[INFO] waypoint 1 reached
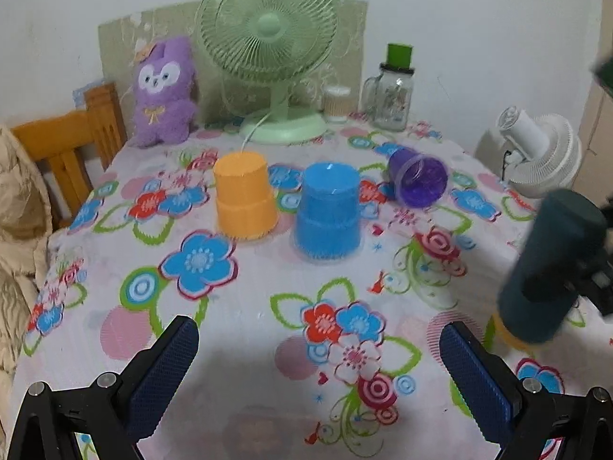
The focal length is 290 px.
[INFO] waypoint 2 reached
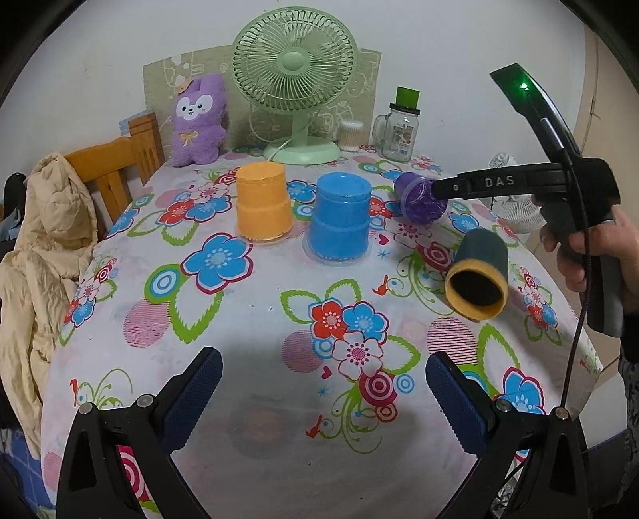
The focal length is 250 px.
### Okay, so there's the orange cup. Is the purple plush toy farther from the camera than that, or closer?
farther

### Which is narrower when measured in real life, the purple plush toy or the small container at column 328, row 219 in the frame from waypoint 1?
small container

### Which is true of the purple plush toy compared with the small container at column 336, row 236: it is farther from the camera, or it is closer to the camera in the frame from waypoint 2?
farther

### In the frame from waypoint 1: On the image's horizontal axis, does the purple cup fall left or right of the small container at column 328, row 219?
right

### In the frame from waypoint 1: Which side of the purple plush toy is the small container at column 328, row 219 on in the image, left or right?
right

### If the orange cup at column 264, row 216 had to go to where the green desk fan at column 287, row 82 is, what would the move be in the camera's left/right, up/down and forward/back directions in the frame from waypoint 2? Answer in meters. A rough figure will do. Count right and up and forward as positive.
0.00, 0.25, 0.05

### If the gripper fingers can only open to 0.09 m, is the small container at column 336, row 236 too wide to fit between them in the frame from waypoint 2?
no

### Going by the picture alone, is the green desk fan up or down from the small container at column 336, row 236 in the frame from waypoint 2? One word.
up

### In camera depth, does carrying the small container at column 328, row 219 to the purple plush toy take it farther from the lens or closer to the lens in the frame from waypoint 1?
farther

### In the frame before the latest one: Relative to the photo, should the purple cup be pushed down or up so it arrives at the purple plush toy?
up

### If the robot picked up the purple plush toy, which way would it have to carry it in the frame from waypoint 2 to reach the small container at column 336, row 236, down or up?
down

